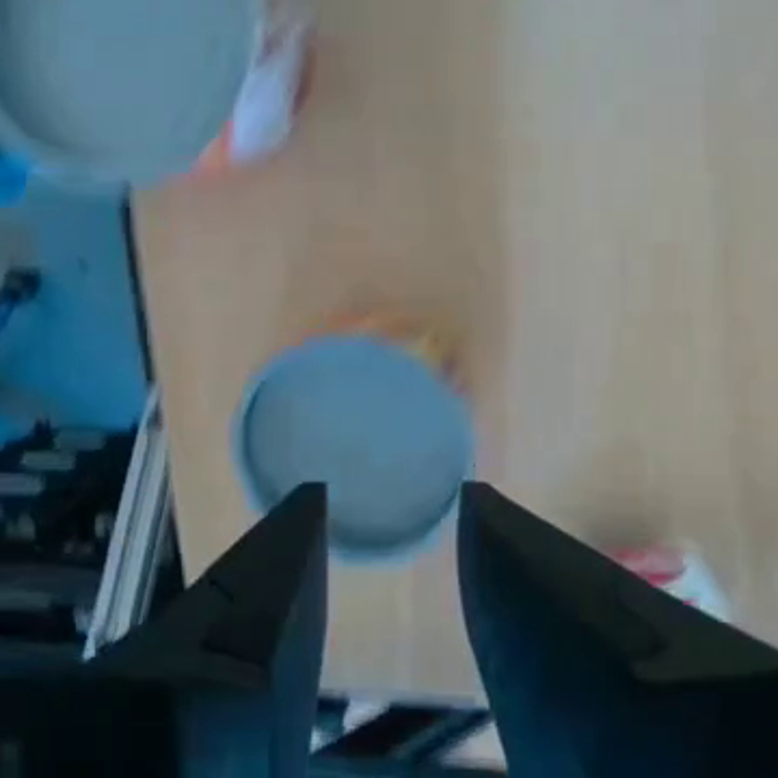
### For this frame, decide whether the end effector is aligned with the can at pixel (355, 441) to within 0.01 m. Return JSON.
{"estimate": false}

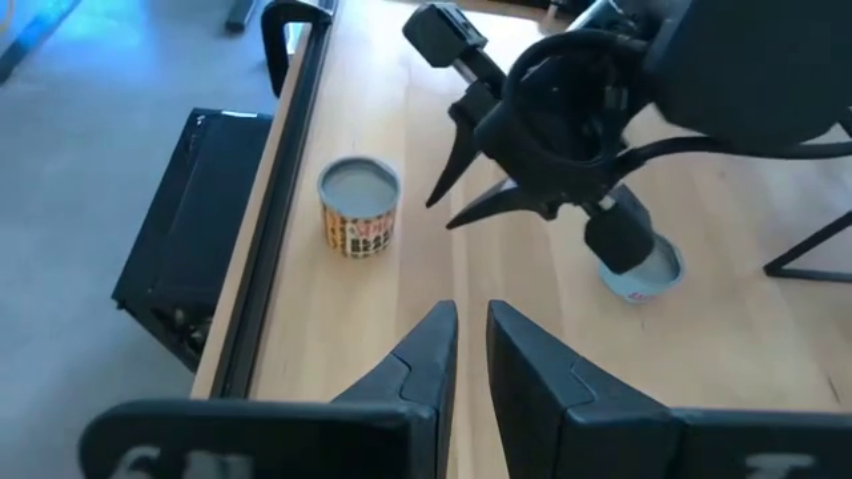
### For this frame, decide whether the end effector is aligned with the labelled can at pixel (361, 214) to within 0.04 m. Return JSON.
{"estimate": false}

